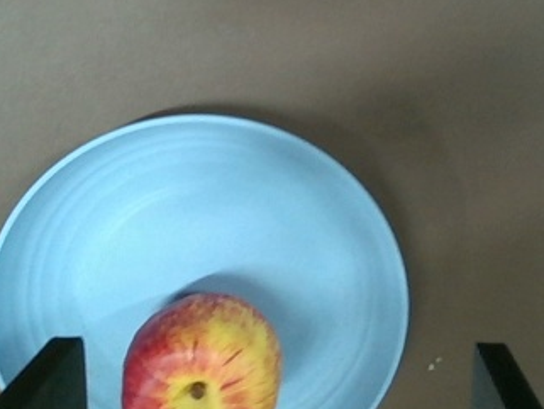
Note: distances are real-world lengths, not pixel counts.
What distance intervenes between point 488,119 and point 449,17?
5.5cm

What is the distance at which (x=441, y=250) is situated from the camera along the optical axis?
0.340 meters

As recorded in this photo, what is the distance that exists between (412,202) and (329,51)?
0.088 meters

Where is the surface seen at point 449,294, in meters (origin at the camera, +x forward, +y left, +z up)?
(0.348, -0.095, -0.047)

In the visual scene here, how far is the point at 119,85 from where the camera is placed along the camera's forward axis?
0.310 metres

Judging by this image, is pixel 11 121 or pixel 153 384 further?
pixel 11 121

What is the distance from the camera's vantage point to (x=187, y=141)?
1.007ft

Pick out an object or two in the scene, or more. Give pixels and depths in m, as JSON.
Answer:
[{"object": "apple", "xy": [202, 379], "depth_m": 0.291}, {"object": "light blue plate", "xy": [114, 211], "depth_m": 0.325}]

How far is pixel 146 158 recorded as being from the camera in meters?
0.311

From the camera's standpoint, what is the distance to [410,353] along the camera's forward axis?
0.359 metres

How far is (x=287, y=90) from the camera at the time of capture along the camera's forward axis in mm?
312

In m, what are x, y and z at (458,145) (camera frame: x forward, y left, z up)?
(0.323, -0.094, 0.030)

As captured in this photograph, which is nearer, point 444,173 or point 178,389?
point 178,389

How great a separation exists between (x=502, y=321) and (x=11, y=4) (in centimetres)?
29.3

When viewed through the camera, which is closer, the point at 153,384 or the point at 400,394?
the point at 153,384

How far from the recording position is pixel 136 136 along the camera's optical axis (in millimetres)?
300

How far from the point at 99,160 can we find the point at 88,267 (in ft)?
0.195

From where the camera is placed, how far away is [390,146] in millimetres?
322
